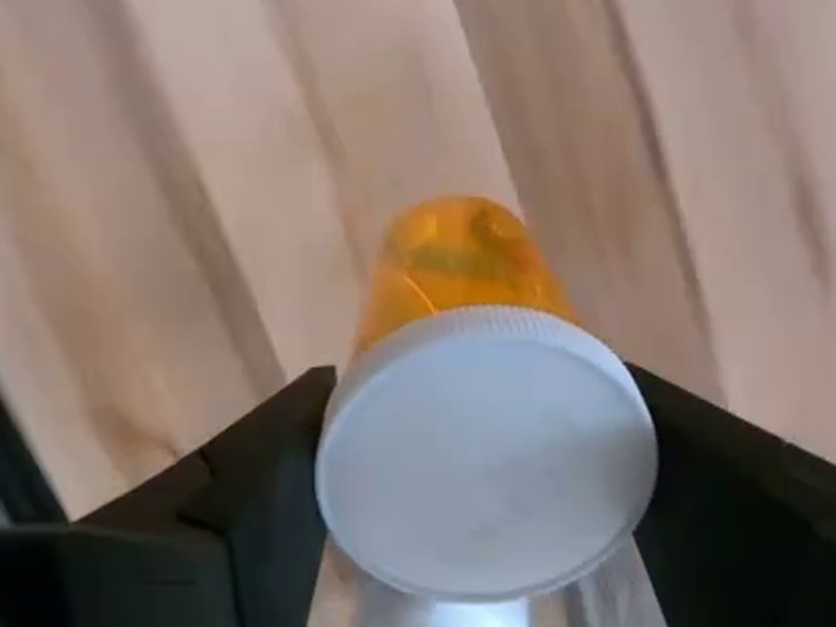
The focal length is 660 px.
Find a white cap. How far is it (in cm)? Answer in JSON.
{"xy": [488, 471], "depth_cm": 8.0}
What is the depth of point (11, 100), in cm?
19.3
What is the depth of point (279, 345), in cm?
21.0
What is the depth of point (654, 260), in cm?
19.7
